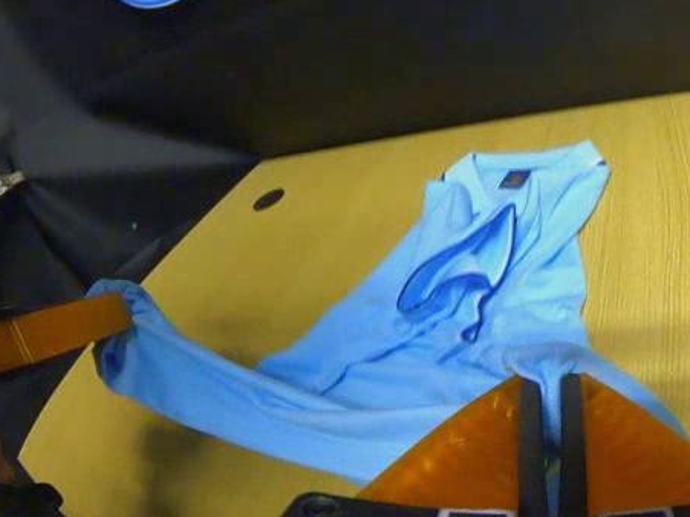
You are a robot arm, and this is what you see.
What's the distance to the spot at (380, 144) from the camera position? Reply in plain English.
It's 681 mm away.
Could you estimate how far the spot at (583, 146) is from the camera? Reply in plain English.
I'd estimate 439 mm.
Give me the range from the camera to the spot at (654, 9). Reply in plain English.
About 355 mm.
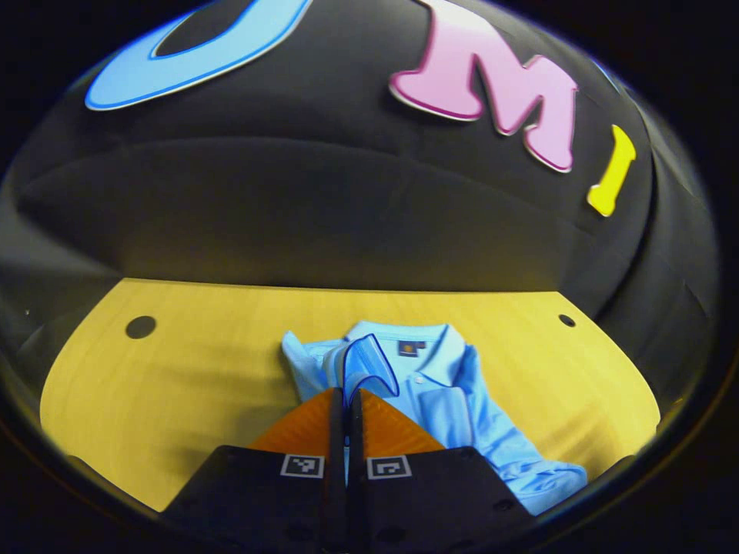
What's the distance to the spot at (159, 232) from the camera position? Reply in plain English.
It's 247 mm away.
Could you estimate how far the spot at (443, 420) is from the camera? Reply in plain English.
I'd estimate 202 mm.
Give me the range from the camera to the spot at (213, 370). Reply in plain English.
About 217 mm.
